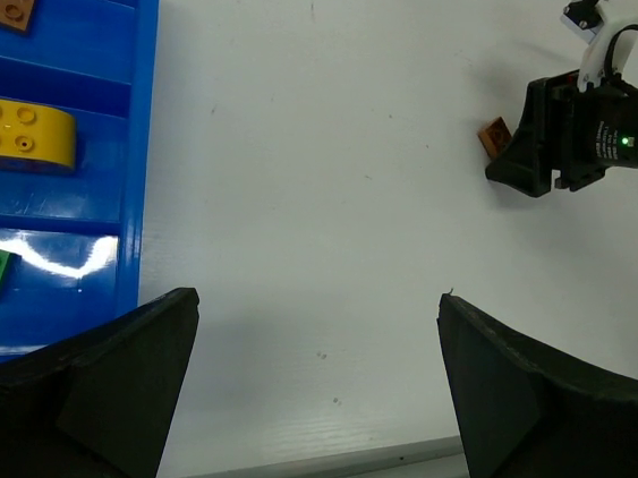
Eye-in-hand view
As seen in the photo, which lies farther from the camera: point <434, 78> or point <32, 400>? Point <434, 78>
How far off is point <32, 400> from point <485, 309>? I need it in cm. 43.4 centimeters
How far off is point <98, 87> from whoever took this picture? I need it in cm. 27.3 centimeters
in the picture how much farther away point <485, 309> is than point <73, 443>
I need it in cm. 36.4 centimeters
